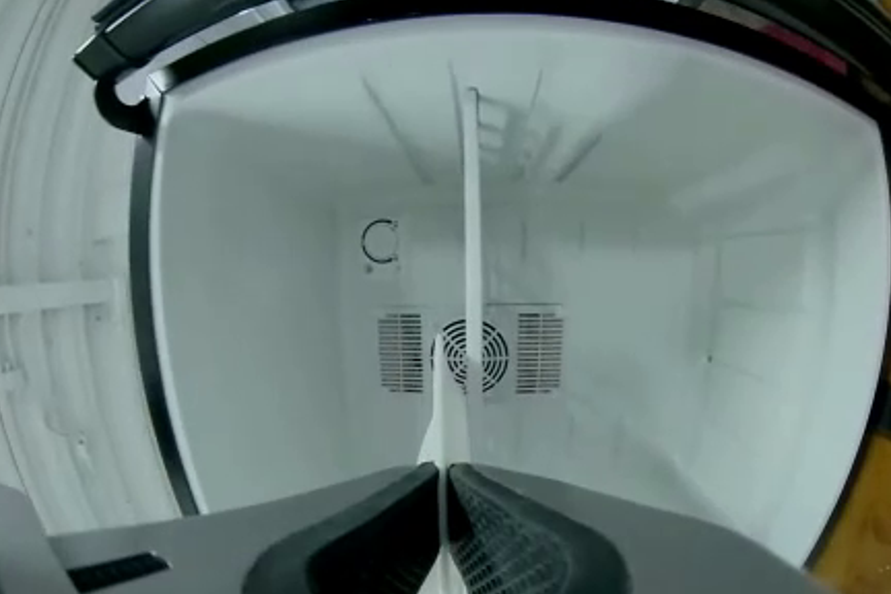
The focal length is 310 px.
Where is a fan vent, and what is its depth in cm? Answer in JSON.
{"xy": [399, 328], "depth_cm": 33.9}
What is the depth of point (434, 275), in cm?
32.8
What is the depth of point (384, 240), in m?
0.329
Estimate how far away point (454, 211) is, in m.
0.317
